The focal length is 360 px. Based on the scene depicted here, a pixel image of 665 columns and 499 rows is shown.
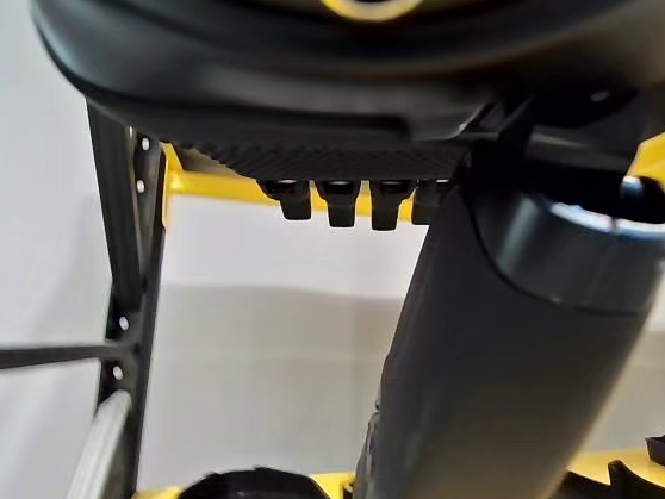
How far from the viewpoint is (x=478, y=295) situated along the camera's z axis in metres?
0.060

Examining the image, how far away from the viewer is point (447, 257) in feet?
0.209

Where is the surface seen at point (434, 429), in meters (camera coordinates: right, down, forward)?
(0.022, 0.039, 0.076)

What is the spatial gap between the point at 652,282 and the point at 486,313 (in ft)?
0.083

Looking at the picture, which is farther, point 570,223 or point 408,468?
point 408,468

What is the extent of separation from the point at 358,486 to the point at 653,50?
13.6 cm

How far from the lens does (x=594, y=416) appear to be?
0.218 ft

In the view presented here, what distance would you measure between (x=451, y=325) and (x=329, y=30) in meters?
0.052

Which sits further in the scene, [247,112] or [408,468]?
[408,468]

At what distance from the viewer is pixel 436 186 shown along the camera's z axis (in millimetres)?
100

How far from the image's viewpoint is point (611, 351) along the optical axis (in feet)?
0.187

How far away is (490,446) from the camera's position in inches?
2.84

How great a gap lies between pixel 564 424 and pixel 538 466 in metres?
0.014

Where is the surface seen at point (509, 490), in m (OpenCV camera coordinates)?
(0.040, 0.054, 0.078)

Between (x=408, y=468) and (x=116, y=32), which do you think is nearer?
(x=116, y=32)

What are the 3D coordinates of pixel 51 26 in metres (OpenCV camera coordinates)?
(-0.037, -0.030, 0.051)

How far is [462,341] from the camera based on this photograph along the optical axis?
0.065m

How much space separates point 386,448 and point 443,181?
68mm

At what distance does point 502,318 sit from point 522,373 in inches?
0.47

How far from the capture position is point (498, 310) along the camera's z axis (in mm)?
59

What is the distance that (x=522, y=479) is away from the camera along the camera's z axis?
7.5 cm
